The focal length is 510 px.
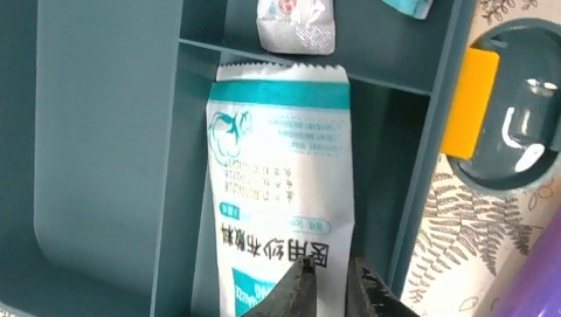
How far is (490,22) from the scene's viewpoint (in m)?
0.23

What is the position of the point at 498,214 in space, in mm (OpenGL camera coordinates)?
(110, -28, -243)

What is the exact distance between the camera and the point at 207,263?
18.1cm

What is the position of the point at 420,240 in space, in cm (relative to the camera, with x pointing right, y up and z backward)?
(7.4, -4.3, -26.0)

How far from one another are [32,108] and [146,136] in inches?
1.82

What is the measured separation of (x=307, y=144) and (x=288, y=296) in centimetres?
4.8

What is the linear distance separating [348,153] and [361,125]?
0.055 feet

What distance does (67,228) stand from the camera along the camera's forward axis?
0.667 ft

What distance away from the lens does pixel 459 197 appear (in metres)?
0.25

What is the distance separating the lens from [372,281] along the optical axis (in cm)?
11.6

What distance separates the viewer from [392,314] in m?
0.09

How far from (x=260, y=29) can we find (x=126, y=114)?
0.06 m

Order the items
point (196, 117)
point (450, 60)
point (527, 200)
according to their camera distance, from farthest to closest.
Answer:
1. point (527, 200)
2. point (196, 117)
3. point (450, 60)

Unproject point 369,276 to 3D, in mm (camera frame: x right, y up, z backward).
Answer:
(22, -29, -121)

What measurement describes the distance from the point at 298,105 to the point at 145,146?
7.0 centimetres

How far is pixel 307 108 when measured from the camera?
13.9cm

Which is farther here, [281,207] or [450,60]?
[281,207]

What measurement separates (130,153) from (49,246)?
0.06 meters

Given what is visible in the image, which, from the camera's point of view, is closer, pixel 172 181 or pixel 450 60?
pixel 450 60

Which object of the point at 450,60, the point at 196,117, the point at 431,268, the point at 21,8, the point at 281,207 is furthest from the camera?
the point at 431,268

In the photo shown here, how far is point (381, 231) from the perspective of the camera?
153 mm

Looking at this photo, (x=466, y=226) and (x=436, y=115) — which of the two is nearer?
(x=436, y=115)

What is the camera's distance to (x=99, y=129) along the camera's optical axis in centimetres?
19.1
